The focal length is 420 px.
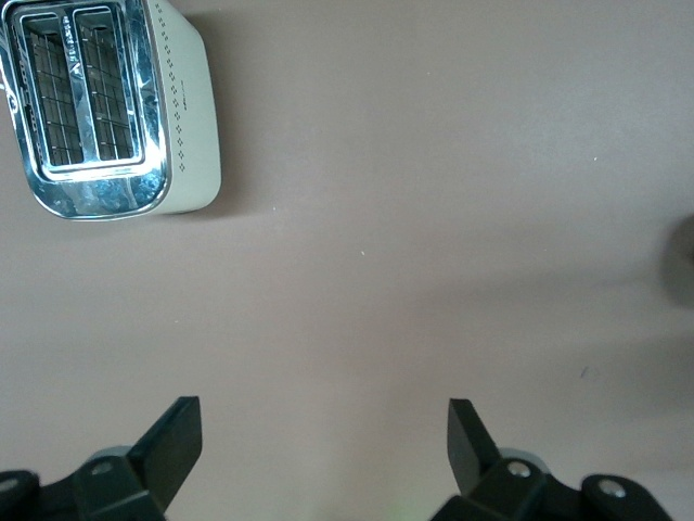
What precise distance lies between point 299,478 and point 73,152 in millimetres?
547

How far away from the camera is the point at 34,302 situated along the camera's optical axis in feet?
2.05

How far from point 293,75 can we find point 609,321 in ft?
1.85

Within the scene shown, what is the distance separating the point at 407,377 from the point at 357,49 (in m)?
0.46

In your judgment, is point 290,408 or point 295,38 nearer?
point 295,38

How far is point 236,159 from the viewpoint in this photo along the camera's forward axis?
0.58m

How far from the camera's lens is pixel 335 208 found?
0.59 meters

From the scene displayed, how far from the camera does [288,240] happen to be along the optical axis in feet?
1.96

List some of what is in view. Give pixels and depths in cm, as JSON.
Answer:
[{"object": "table", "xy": [324, 433], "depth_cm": 64.2}]

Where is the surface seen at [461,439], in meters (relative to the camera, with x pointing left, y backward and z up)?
(-0.035, -0.131, -0.054)

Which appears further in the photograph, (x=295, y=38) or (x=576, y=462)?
(x=576, y=462)

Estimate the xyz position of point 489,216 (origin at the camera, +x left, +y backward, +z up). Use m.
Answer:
(-0.193, -0.583, 0.067)

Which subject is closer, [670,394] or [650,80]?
[650,80]

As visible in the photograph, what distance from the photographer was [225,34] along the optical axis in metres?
0.56

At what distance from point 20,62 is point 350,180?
0.38 meters

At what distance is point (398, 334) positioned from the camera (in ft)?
2.01

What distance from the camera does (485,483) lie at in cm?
10.1

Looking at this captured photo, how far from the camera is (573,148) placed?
56.5 centimetres
